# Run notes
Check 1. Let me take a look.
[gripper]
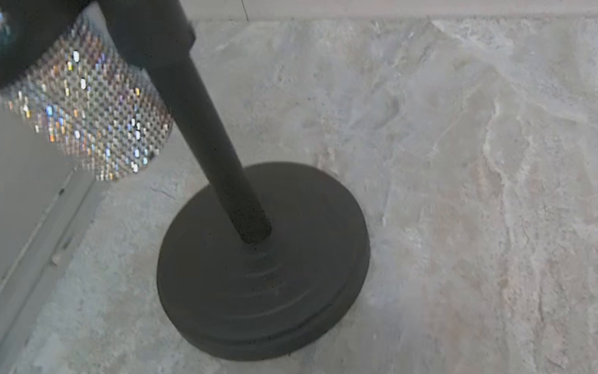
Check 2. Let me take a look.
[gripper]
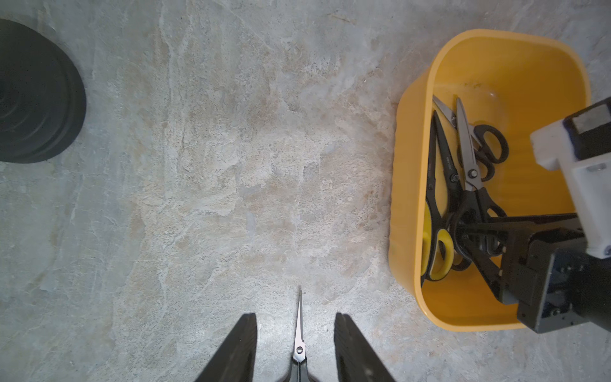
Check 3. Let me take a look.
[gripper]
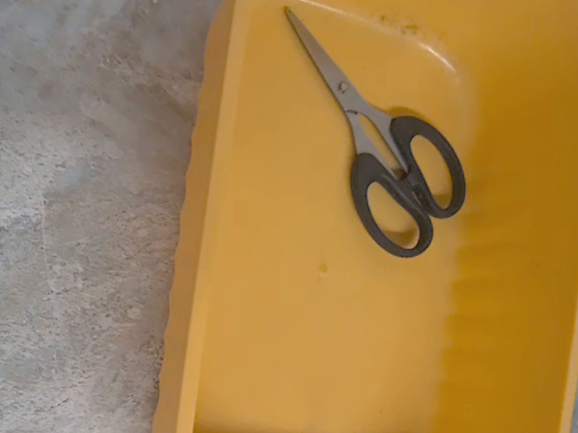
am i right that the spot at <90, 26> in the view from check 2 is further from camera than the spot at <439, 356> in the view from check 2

no

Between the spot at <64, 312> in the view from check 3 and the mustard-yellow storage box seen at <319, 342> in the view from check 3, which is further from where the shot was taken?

the mustard-yellow storage box seen at <319, 342> in the view from check 3

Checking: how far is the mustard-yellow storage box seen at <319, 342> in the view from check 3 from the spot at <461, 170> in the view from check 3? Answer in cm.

10.4 centimetres

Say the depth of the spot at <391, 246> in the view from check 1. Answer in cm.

26.4 centimetres

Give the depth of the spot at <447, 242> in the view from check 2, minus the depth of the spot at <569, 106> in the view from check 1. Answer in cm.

-6.3 centimetres

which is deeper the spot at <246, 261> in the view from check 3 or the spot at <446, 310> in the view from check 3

the spot at <446, 310> in the view from check 3

